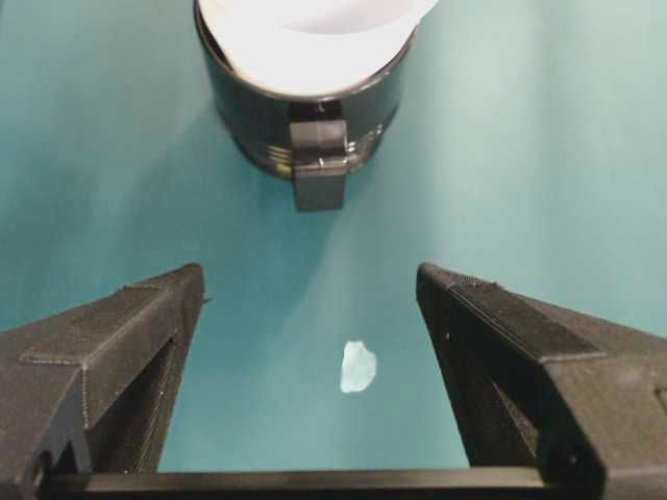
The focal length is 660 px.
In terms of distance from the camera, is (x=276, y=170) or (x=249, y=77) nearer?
(x=249, y=77)

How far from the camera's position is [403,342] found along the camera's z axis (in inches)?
9.26

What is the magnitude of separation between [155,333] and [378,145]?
15.8cm

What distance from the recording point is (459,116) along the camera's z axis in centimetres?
26.8

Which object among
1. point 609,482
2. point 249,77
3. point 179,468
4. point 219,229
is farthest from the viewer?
point 219,229

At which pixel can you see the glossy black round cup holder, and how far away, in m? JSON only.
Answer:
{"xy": [260, 115], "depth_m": 0.192}

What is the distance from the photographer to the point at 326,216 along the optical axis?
25.2 cm

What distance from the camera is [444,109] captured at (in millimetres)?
269

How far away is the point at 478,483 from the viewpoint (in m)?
0.076

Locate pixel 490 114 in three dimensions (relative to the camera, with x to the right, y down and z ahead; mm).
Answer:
(69, -53, 269)

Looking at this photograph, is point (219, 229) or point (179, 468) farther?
point (219, 229)

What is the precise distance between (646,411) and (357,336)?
0.527ft

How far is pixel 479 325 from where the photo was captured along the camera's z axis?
0.365 ft

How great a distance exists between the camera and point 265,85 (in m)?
0.179

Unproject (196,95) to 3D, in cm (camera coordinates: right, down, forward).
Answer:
(-5.1, -6.1, 26.9)

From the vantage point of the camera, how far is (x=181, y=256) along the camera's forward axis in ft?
0.803

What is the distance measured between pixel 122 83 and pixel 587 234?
0.193 m

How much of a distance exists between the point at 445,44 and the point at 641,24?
3.46 inches
